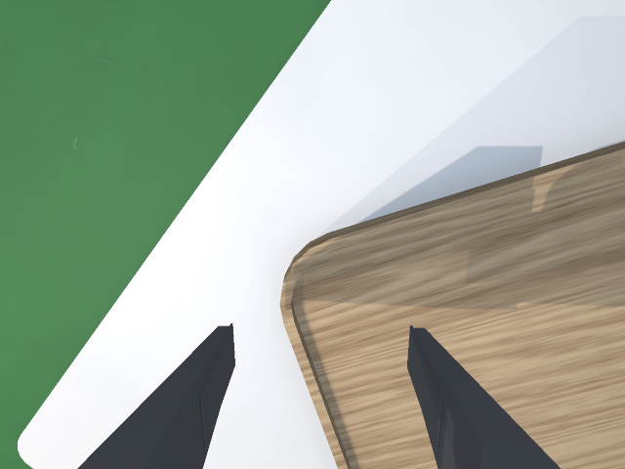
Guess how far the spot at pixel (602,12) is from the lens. 5.7 inches, roughly.
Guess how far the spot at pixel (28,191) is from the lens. 6.5 inches, roughly.
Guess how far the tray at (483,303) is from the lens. 6.8 inches, roughly.
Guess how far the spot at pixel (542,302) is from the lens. 6.7 inches, roughly.
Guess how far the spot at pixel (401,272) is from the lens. 6.6 inches, roughly.
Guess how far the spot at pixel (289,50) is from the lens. 6.0 inches, roughly.
